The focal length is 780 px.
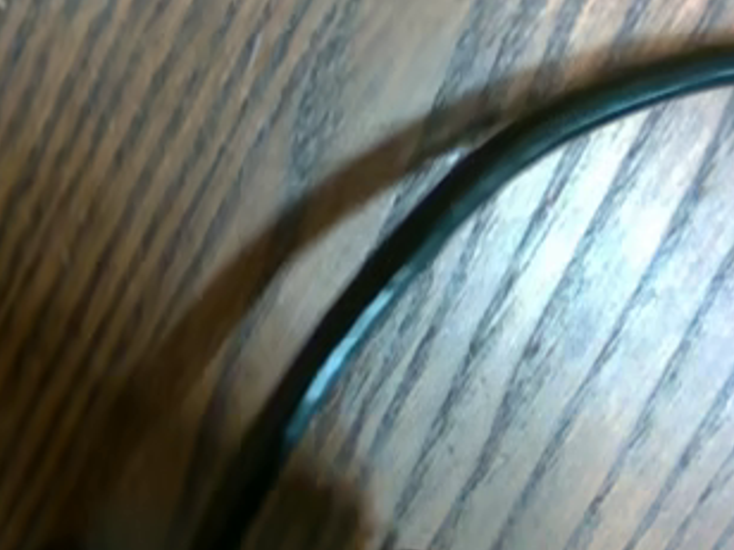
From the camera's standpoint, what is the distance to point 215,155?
0.080 metres

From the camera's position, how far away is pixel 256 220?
0.084 metres

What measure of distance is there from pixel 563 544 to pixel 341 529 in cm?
3.2

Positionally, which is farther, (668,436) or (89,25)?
(668,436)

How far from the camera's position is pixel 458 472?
10.2 centimetres

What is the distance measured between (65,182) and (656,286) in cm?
7.1

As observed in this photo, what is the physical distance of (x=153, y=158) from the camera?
3.09 inches

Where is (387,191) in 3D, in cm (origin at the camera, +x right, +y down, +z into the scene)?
(0.2, -0.9, 8.7)

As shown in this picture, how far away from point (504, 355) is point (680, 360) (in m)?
0.024

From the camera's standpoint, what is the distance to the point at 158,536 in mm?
92

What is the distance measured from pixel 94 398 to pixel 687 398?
0.076 metres

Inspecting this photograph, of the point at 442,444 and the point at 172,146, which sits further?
the point at 442,444

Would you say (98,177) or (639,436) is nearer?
(98,177)

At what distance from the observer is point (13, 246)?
77 mm

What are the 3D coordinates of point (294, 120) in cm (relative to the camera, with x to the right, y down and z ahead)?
(-0.8, -1.6, 8.2)

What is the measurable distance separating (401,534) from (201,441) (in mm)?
31

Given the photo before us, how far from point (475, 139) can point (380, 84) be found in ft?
0.041

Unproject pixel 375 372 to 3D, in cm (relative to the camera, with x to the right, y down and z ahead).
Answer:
(0.1, 1.2, 9.4)

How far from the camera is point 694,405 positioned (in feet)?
0.357

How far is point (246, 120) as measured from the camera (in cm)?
8.0

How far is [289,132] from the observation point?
0.082 m
